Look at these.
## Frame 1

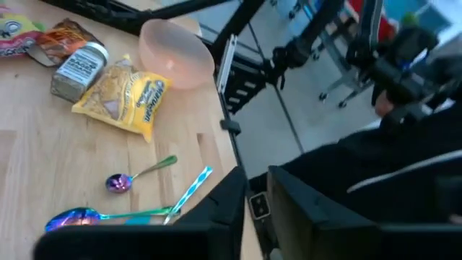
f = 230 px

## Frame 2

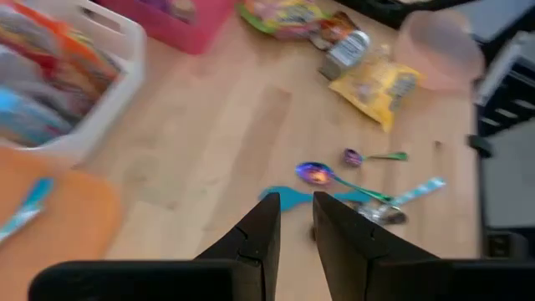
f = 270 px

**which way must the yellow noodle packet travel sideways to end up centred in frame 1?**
right

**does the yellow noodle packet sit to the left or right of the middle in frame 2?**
right

